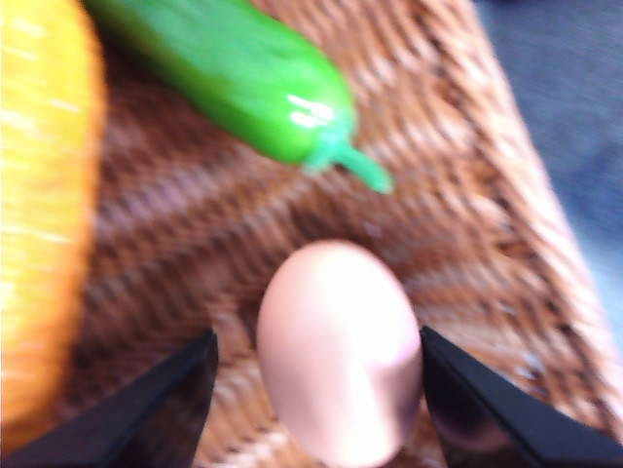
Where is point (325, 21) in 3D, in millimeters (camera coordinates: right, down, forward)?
(0, -60, 127)

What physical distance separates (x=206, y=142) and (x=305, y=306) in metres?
0.064

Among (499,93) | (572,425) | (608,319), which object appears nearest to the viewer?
(572,425)

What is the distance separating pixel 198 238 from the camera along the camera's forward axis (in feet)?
0.443

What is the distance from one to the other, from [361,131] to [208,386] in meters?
0.082

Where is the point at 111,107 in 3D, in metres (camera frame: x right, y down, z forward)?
(-0.062, -0.036, 0.129)

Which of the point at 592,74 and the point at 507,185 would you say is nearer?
the point at 507,185

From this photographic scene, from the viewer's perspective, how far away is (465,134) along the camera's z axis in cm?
11.4

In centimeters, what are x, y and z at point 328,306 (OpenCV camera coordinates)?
(0.1, 1.7, 10.3)

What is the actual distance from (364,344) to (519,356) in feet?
0.180

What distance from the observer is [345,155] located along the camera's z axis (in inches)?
4.74

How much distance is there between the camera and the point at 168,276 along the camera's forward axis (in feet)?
0.432

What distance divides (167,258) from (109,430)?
2.47 inches

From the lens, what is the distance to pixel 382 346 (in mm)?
101

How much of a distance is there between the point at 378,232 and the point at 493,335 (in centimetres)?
4.6

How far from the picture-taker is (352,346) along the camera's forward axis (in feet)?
0.327

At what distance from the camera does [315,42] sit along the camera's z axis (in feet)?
0.429

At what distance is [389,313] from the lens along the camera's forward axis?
10.7cm

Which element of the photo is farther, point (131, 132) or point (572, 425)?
point (131, 132)

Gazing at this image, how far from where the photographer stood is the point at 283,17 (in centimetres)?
13.5

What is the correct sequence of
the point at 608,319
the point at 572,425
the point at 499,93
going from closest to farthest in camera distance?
the point at 572,425 → the point at 499,93 → the point at 608,319

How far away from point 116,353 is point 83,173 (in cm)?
5.5

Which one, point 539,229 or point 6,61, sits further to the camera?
point 539,229
